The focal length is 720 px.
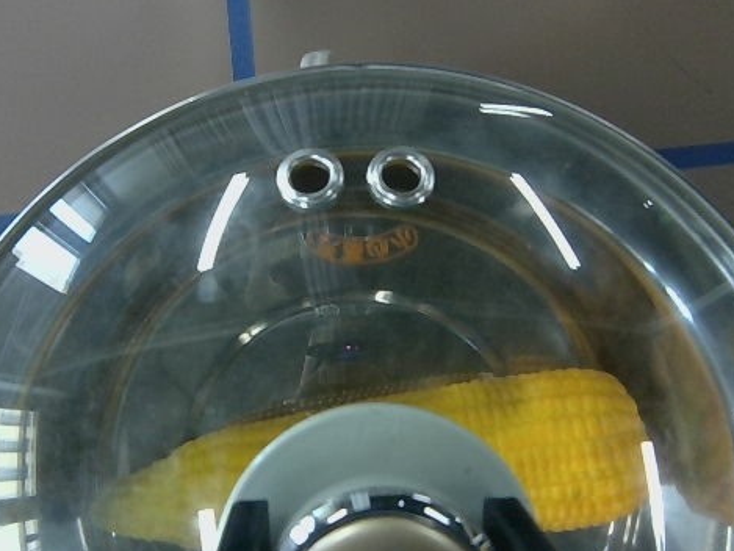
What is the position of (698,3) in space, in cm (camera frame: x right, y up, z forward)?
(14.8, 12.1, 32.9)

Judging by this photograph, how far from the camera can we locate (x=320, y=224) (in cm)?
22.2

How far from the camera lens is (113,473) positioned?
0.216 meters

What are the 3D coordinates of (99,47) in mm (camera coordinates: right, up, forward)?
(-121, 103, 319)

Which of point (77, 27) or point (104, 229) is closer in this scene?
point (104, 229)

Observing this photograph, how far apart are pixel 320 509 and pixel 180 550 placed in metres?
0.099

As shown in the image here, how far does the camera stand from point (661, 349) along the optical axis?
0.214m

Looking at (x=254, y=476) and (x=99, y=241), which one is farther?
(x=99, y=241)

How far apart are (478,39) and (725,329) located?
181 mm

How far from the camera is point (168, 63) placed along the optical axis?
31.9cm

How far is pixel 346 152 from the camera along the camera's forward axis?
0.207m

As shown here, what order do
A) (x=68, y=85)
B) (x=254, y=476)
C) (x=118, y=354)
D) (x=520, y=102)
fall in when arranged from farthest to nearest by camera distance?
(x=68, y=85) → (x=118, y=354) → (x=520, y=102) → (x=254, y=476)

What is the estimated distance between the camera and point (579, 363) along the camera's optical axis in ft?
0.772

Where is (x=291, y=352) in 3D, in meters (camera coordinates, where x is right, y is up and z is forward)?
(-0.025, -0.026, 0.241)

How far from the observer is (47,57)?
12.50 inches

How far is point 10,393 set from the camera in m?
0.191

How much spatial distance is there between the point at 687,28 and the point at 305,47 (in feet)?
0.559

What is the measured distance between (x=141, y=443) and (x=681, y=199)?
0.555ft

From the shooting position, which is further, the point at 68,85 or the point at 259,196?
the point at 68,85

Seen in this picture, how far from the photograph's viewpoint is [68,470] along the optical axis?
0.207m

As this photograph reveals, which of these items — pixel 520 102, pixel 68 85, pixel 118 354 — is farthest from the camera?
pixel 68 85

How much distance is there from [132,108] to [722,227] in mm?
243

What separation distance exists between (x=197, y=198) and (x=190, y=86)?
0.437ft
